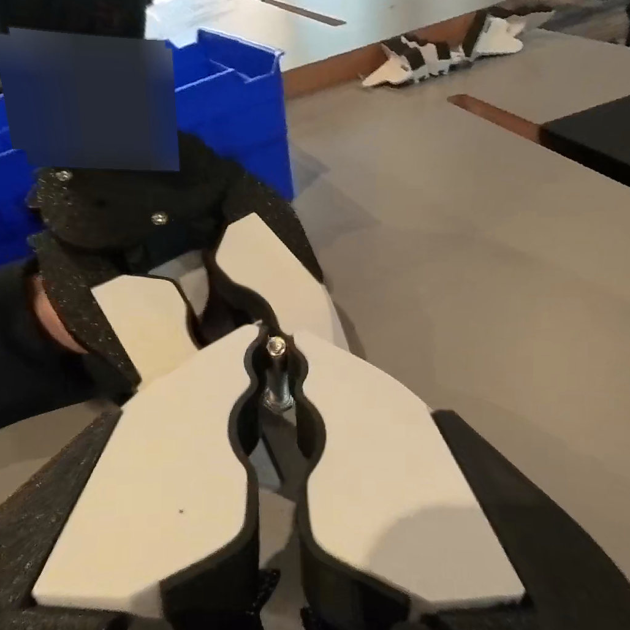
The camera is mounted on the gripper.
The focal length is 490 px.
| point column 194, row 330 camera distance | 6.8 in. |
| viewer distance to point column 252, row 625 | 6.1 in. |
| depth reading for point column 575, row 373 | 8.7 in. |
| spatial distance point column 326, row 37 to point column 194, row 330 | 25.4 in. |
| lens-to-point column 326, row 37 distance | 27.7 in. |
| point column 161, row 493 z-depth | 2.9 in. |
